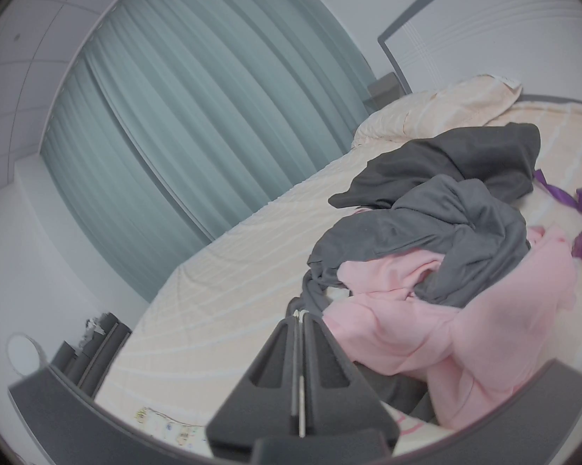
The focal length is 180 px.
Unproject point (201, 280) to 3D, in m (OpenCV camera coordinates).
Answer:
(-0.358, 0.196, 0.682)

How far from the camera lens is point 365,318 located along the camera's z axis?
0.16 meters

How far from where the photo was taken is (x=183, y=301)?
24.51 inches

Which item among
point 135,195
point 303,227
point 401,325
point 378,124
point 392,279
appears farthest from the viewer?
point 135,195

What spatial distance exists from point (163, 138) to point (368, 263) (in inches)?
61.54

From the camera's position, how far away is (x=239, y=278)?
19.73 inches

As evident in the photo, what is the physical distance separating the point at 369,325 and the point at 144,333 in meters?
0.93

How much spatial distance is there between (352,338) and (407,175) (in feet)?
0.70

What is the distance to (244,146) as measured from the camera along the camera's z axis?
1.15 meters

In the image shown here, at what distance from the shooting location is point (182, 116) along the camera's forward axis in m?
1.03

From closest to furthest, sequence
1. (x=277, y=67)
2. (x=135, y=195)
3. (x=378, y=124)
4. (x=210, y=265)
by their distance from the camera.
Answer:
1. (x=378, y=124)
2. (x=210, y=265)
3. (x=277, y=67)
4. (x=135, y=195)

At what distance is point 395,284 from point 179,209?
1595 mm

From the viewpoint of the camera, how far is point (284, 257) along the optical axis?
44.1 cm

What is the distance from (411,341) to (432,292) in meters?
0.04

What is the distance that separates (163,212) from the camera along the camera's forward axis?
1360 millimetres

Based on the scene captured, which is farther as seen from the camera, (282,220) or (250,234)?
(250,234)

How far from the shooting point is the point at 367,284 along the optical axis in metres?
0.17

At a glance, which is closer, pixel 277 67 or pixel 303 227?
pixel 303 227

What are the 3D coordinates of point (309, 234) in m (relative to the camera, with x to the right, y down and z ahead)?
(0.046, 0.006, 0.457)

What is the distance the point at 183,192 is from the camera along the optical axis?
1294 mm

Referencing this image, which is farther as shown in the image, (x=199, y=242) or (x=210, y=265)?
(x=199, y=242)

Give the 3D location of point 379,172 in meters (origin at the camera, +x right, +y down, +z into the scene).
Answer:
(0.136, -0.092, 0.253)

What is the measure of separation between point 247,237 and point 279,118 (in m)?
0.83
